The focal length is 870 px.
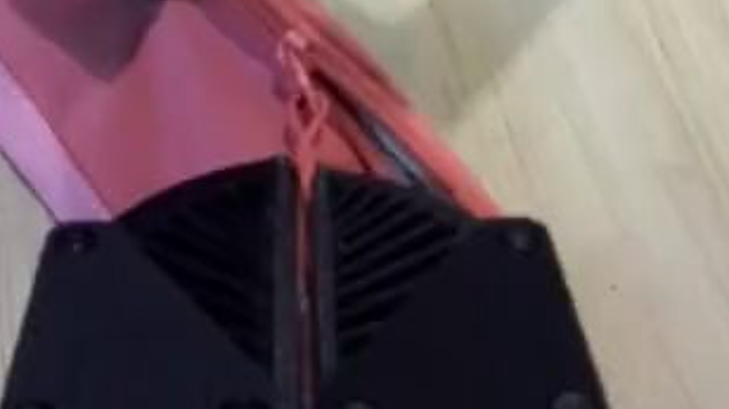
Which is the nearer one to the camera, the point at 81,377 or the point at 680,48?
the point at 81,377

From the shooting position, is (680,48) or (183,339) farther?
(680,48)

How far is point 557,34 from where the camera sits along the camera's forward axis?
0.333m

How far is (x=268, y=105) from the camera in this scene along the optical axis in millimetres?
222

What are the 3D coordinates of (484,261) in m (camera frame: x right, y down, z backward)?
(0.019, 0.009, -0.144)

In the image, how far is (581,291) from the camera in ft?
0.999

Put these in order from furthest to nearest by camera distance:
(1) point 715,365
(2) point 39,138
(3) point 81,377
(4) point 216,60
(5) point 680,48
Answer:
(5) point 680,48, (1) point 715,365, (2) point 39,138, (4) point 216,60, (3) point 81,377

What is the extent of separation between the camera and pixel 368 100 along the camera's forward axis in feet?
0.702

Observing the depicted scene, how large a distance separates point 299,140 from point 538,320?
0.096 meters

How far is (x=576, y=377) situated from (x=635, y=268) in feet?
0.650

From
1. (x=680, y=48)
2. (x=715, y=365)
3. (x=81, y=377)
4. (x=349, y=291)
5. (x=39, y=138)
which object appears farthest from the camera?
(x=680, y=48)

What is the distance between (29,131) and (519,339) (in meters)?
0.171

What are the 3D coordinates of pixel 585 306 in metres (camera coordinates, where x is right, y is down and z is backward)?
(0.074, 0.033, -0.304)

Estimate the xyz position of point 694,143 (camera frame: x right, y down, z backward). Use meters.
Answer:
(0.123, -0.024, -0.334)

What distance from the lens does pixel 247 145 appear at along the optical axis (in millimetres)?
223

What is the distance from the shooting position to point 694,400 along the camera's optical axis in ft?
0.996

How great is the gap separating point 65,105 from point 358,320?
0.137 meters

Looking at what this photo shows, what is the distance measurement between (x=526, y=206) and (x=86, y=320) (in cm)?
20.6

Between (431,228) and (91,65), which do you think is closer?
(431,228)

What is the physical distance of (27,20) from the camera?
23.5cm

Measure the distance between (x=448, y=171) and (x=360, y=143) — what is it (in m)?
0.023

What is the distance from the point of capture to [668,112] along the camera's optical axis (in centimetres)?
33.6

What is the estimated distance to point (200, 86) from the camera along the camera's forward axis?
0.225m
